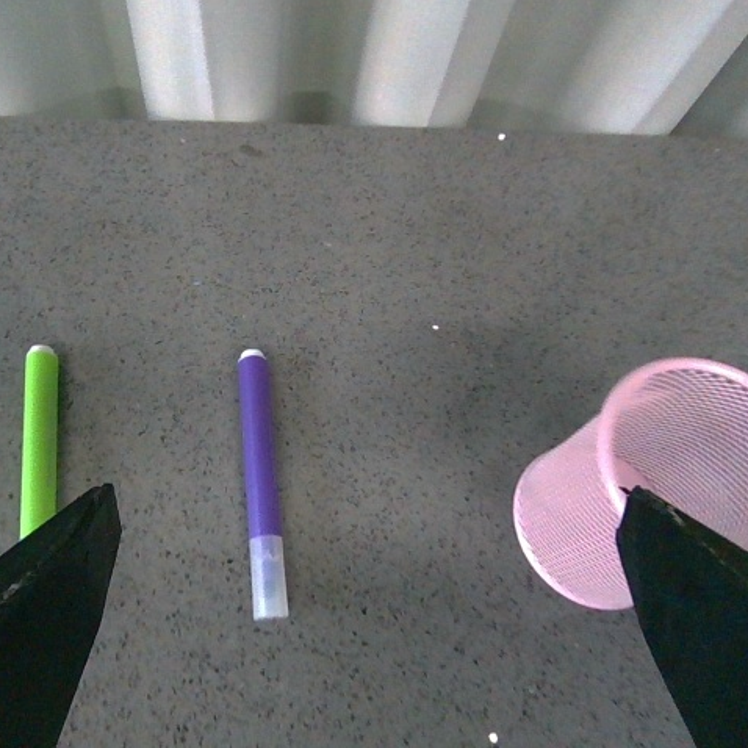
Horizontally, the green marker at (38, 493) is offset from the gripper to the left.
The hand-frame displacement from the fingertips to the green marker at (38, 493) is 13.2 cm left, 11.7 cm down and 14.3 cm forward.
